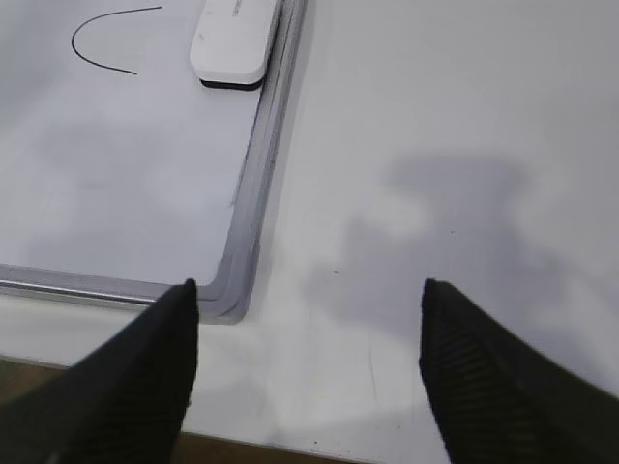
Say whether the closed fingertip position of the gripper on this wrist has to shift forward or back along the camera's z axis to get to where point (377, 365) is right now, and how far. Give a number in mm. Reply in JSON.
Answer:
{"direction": "forward", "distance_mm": 176}

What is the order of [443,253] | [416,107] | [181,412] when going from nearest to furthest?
[181,412], [443,253], [416,107]

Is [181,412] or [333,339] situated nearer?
[181,412]

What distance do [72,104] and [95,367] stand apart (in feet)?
1.234

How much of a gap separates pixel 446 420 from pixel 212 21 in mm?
375

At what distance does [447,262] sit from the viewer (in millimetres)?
331

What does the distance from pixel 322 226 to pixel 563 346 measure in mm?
174

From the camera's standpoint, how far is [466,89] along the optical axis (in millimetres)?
410

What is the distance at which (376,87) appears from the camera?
414mm

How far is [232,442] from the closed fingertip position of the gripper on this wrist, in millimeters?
196

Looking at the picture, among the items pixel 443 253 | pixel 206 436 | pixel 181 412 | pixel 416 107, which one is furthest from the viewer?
pixel 416 107

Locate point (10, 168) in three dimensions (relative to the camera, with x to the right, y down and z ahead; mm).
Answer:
(-230, -35, 364)

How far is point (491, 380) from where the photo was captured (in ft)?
0.267

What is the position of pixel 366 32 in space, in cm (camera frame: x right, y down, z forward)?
(5.1, -17.1, 44.8)

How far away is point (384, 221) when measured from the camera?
348 millimetres

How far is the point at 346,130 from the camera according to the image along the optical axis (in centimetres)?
39.1

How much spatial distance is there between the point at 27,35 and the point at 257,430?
1.333 feet

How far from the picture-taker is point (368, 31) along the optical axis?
449 millimetres

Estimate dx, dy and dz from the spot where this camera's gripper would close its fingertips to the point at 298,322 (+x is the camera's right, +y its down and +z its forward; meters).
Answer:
(-0.008, 0.046, 0.191)

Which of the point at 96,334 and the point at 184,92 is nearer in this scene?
the point at 96,334

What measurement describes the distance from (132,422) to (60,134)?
361 mm

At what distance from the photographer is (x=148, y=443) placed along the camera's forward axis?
3.39 inches

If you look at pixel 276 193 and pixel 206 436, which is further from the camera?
pixel 276 193

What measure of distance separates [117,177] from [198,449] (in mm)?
201

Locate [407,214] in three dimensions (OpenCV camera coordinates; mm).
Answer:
(71, 0, 351)

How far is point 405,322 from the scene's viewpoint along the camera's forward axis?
31.1 cm

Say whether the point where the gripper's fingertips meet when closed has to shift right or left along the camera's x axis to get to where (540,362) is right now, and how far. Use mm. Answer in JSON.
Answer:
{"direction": "right", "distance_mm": 41}
